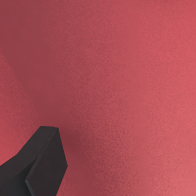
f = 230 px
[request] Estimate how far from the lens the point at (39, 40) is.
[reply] Roughly 3.5 inches.
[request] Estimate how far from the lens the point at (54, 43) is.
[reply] Roughly 3.5 inches.
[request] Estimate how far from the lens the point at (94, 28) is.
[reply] Roughly 3.2 inches.
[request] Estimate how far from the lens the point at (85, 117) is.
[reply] Roughly 4.0 inches.
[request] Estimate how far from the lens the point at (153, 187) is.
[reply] Roughly 4.6 inches.
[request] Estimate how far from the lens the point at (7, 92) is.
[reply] Roughly 4.2 inches.
